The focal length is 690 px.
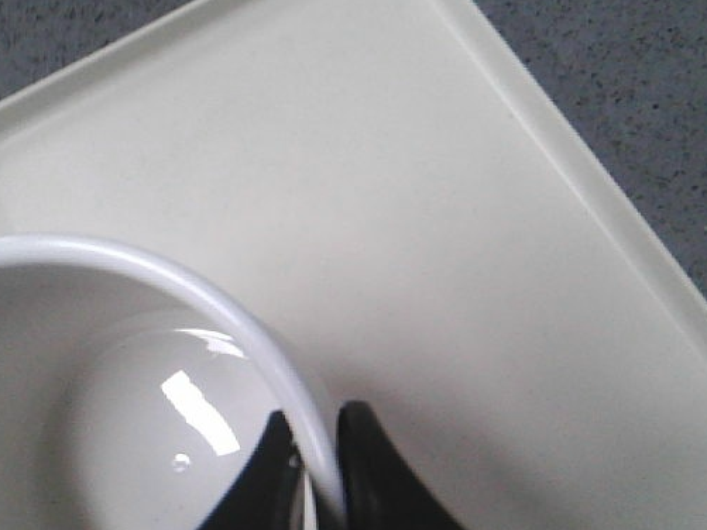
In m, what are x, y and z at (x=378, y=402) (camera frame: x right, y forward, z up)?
(0.009, 0.247, -0.049)

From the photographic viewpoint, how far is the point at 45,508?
0.165 m

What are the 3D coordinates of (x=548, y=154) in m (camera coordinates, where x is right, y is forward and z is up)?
(0.074, 0.272, 0.042)

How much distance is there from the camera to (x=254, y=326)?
4.21 inches

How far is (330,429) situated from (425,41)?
0.709 feet

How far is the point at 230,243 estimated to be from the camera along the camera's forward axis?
0.260 m

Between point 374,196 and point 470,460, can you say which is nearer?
point 470,460

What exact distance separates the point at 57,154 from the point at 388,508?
0.759ft

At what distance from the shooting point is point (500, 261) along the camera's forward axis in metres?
0.262

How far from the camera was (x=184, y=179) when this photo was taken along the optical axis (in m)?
0.265

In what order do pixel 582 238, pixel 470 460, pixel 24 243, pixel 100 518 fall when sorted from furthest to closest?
pixel 582 238, pixel 470 460, pixel 100 518, pixel 24 243

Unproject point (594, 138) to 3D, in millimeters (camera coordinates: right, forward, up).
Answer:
(93, 276, 49)

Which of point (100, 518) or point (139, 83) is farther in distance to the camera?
point (139, 83)

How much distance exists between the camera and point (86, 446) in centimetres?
17.2

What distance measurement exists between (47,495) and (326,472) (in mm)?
104

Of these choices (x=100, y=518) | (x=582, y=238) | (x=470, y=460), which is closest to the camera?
(x=100, y=518)

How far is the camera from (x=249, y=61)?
0.916 feet

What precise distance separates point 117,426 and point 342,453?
0.097 meters

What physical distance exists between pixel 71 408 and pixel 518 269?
0.163m

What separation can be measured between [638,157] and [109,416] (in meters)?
0.214

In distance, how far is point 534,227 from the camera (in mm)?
265

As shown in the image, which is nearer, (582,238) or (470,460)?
(470,460)

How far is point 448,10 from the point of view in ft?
0.940
